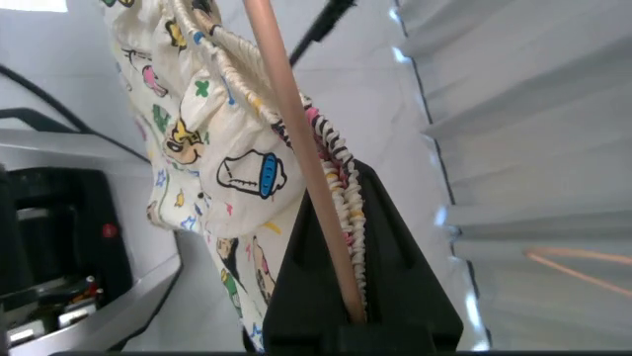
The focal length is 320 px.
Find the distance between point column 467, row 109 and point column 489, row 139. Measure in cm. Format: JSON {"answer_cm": 14.2}
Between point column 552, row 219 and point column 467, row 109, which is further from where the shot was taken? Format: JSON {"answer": "point column 467, row 109"}
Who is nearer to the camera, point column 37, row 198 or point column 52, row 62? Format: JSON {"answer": "point column 37, row 198"}
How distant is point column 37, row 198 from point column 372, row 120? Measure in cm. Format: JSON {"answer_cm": 115.2}
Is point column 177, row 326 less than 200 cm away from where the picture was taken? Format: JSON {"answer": true}
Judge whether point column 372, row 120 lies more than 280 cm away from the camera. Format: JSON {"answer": false}
